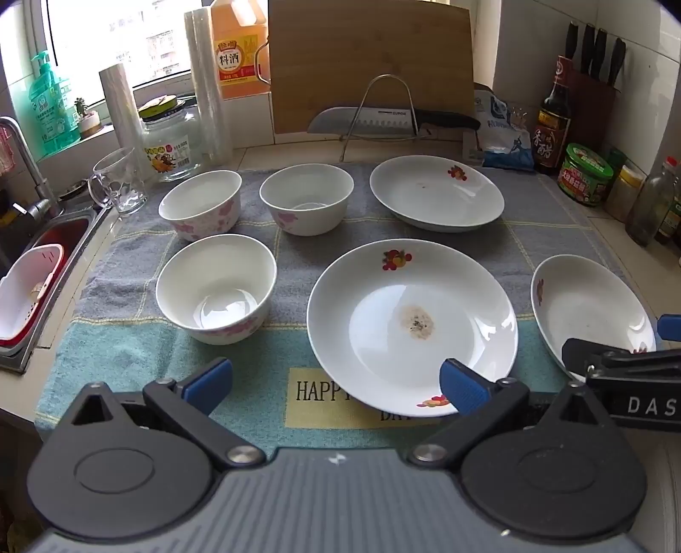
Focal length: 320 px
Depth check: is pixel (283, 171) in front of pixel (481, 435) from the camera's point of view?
Nope.
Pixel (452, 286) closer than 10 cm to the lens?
Nope.
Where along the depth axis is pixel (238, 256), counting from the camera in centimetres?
29.5 cm.
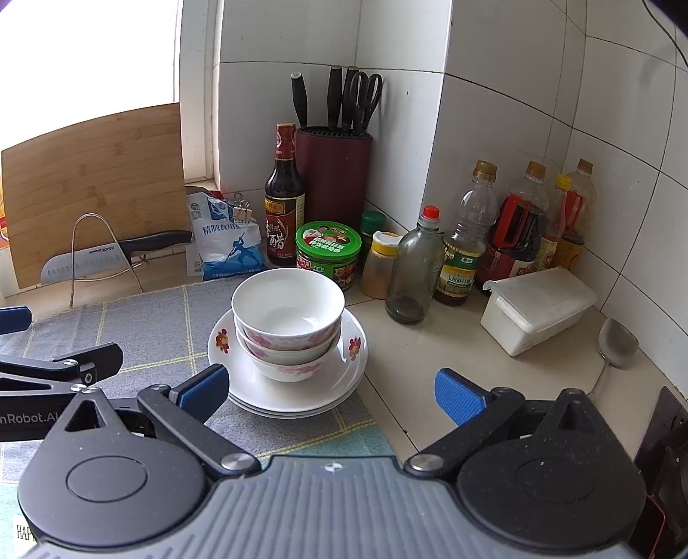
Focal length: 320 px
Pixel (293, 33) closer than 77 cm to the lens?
Yep.
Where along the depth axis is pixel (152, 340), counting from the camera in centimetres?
39.1 cm.
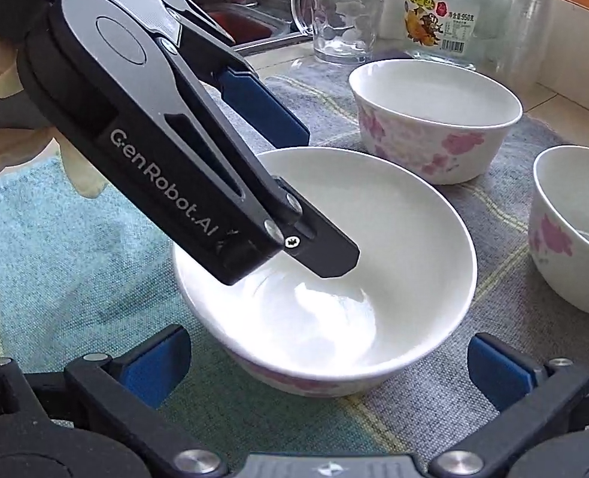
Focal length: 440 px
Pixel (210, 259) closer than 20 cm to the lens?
Yep.
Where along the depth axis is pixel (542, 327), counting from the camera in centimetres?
19.2 cm.
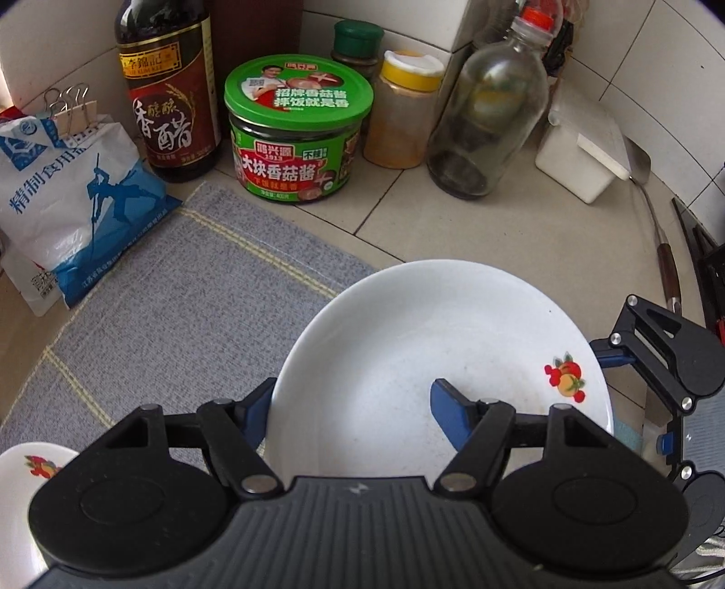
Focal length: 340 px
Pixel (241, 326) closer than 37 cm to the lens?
Yep.
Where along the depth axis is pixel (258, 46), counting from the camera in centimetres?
20.4 cm.
